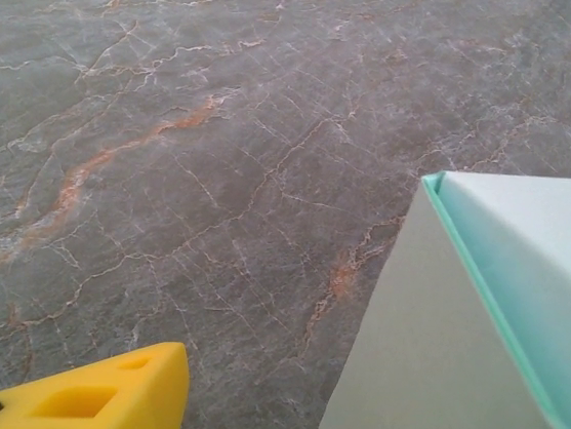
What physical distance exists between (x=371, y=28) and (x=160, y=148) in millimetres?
166

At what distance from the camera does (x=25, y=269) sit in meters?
0.139

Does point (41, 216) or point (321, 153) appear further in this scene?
point (321, 153)

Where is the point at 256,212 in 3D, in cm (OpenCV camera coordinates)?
(-1.2, -0.1, 17.1)

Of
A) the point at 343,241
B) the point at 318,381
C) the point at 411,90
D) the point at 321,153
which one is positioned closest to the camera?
the point at 318,381

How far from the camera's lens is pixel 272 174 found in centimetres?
18.3

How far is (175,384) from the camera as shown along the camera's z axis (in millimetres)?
87

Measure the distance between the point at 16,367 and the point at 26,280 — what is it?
2.8cm

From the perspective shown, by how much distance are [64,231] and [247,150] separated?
0.083 m

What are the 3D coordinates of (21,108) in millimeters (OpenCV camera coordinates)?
(-112, -45, 170)

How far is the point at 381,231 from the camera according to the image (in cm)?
18.1

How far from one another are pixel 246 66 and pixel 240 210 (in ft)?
0.294

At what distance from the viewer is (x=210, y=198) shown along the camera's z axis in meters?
0.170

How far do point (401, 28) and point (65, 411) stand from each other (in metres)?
0.278

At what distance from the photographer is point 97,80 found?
18.7 centimetres

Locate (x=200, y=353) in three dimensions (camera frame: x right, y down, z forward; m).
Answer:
(-0.029, 0.048, 0.139)

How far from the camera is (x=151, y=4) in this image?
22.2 centimetres

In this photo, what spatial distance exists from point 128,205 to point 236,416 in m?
0.088

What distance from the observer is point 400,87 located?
23.5cm

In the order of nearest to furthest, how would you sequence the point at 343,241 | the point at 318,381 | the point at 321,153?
the point at 318,381
the point at 343,241
the point at 321,153

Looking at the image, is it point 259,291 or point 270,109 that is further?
point 270,109

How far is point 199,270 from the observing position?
0.502 feet

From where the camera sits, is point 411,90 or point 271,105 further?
point 411,90
